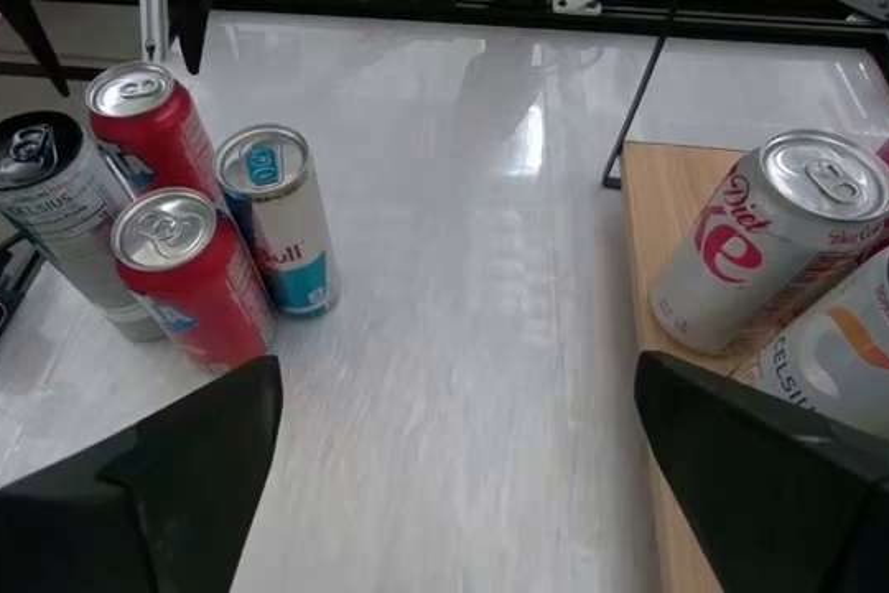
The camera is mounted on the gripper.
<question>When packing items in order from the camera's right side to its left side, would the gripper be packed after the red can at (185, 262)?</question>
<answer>no</answer>
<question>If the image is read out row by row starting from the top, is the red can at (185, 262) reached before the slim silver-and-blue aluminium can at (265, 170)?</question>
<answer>no</answer>
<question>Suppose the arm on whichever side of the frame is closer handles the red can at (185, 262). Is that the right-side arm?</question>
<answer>no</answer>
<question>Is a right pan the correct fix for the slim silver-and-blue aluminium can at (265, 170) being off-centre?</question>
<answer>no</answer>
